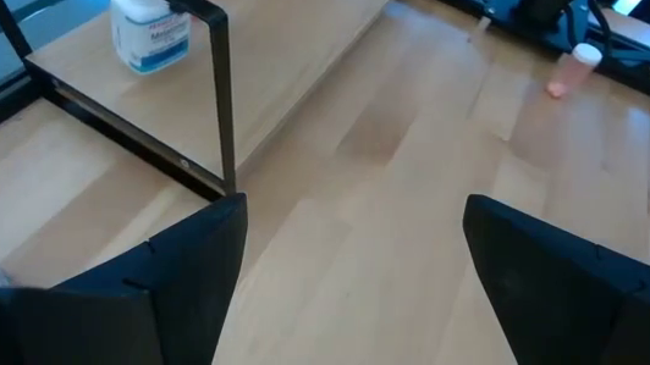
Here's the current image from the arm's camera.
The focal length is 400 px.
Suppose I rotate this shot 90° counterclockwise to make it portrait. Will the pink bottle at (576, 66) sit higher or lower in the frame than the white bottle at (152, 29)?
Higher

Which of the white bottle at (152, 29) or the pink bottle at (576, 66) could the wrist camera touch with a shorter straight move?
The white bottle

If the image were flipped so that left becomes right, which side of the pink bottle at (576, 66) would the white bottle at (152, 29) be on, right or left?
Right

